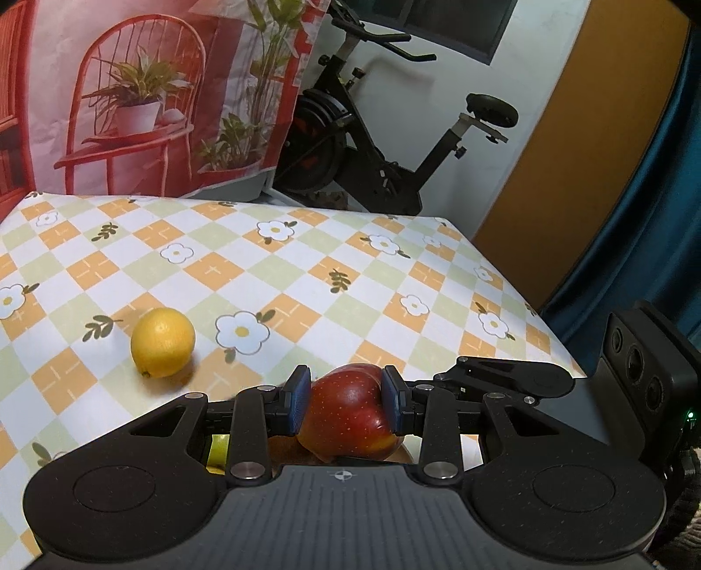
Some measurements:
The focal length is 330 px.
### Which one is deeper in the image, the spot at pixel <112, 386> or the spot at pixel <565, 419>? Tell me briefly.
Probably the spot at pixel <112, 386>.

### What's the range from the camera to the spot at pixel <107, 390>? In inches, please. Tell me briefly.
8.7in, roughly.

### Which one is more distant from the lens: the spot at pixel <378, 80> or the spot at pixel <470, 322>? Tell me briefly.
Looks like the spot at pixel <378, 80>.

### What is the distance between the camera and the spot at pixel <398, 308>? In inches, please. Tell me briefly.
16.6in from the camera.

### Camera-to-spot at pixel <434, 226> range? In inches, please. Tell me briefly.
Estimated at 26.4in.

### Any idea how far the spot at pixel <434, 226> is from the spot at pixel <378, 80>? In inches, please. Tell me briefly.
Roughly 42.0in in a straight line.

